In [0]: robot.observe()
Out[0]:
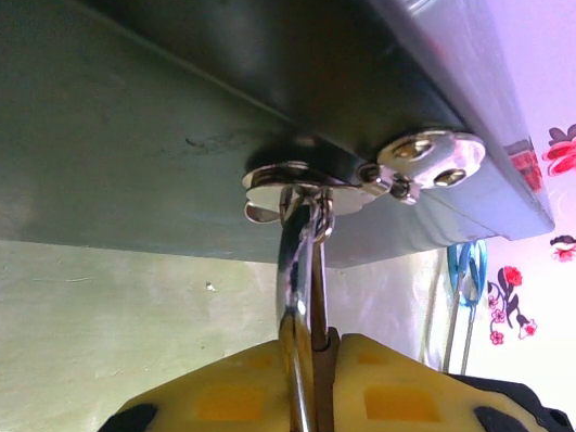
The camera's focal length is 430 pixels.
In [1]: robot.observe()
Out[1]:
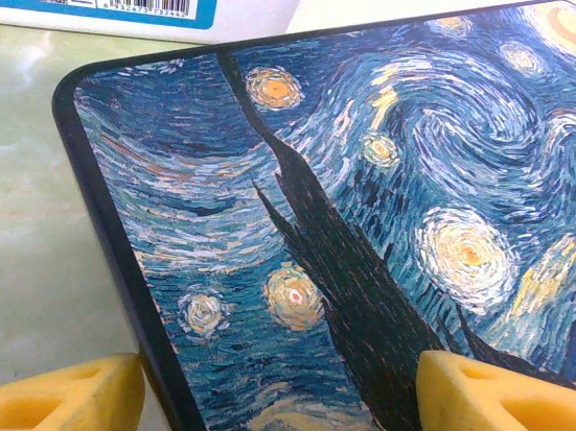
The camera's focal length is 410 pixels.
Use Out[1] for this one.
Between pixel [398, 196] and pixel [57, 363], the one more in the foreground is pixel [398, 196].
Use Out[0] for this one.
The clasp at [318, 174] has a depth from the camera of 8 centimeters.
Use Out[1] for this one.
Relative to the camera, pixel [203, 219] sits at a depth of 10 centimeters.
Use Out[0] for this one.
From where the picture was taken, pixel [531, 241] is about 61 centimeters away.
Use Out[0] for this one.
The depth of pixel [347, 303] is 26 centimeters.
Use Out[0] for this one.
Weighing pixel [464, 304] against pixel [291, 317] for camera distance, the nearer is pixel [291, 317].
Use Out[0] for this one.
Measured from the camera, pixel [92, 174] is 8 centimeters away.
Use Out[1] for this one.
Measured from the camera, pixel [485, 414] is 7 centimeters away.
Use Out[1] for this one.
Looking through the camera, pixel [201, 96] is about 11 centimeters away.
